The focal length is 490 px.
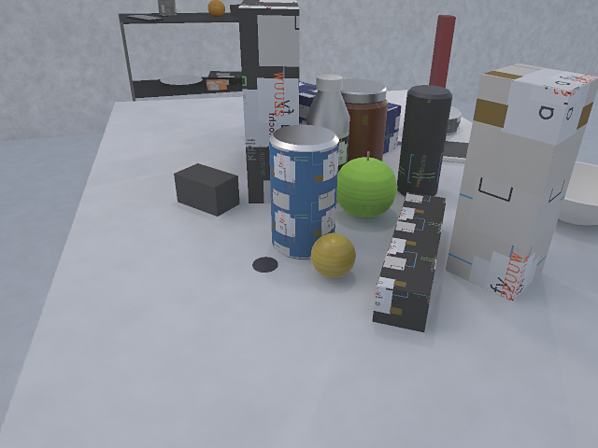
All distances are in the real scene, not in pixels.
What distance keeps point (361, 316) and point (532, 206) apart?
0.554 feet

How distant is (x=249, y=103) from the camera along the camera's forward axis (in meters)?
0.538

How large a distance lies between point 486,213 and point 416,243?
6.8 cm

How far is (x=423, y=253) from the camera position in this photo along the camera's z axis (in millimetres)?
431

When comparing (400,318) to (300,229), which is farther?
(300,229)

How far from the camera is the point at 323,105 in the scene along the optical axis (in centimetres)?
54.8

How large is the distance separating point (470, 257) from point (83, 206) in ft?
1.451

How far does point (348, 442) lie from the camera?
31.0cm

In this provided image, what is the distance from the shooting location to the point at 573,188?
612mm

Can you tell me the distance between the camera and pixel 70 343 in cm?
39.1

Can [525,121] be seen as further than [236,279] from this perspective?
No

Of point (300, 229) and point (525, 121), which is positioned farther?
point (300, 229)

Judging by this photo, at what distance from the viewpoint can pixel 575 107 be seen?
0.358 metres

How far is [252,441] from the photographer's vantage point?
312 mm

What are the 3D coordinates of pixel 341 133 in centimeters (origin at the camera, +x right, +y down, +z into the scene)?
(4.9, -10.4, 56.0)

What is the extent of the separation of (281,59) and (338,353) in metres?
0.312

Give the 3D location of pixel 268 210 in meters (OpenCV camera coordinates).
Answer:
(-0.036, -0.016, 0.585)
